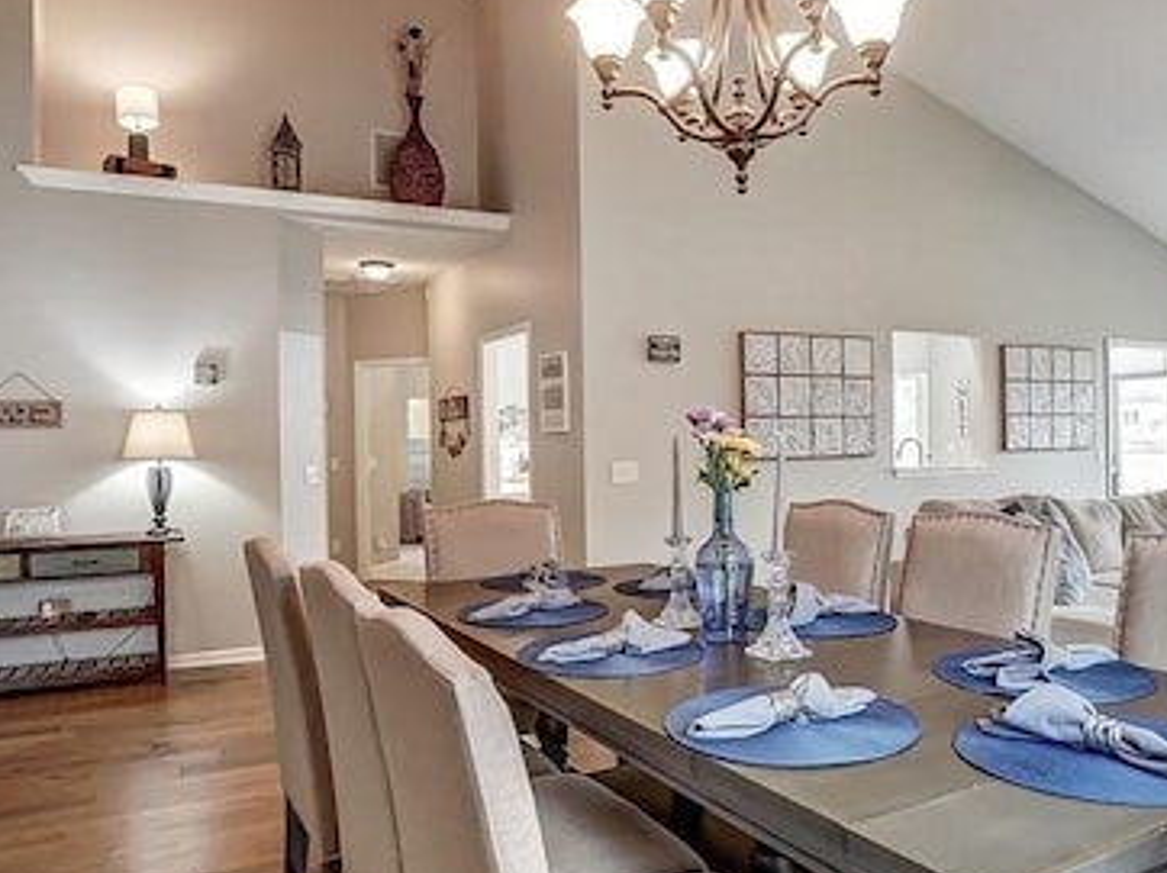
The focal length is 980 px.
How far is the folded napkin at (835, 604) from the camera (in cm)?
233.6
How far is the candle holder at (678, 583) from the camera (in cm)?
234.1
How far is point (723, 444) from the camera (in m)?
2.100
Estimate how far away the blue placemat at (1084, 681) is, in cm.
175.4
